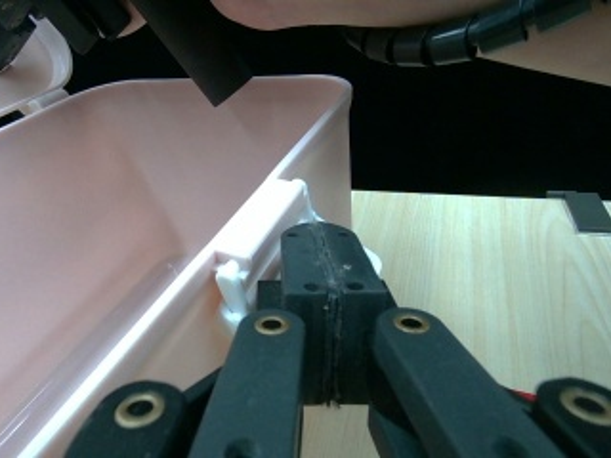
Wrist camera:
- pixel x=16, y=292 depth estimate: 20.0 cm
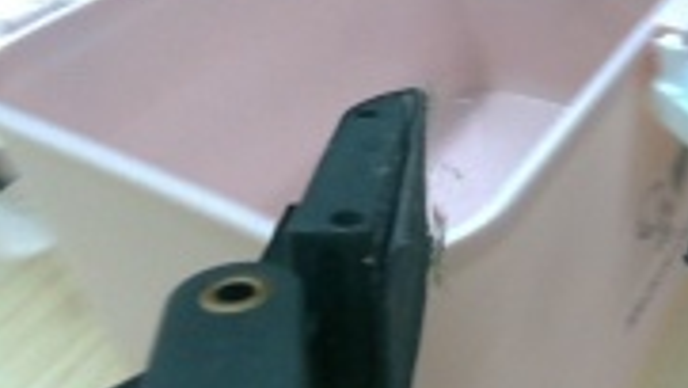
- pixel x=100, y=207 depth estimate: 19.7 cm
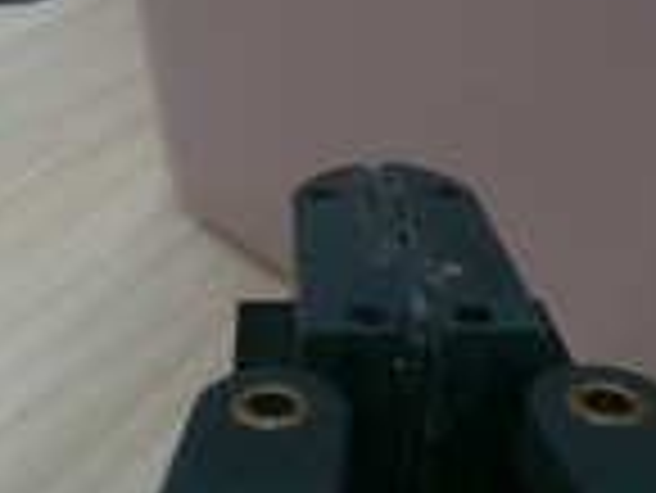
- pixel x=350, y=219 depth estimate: 9.9 cm
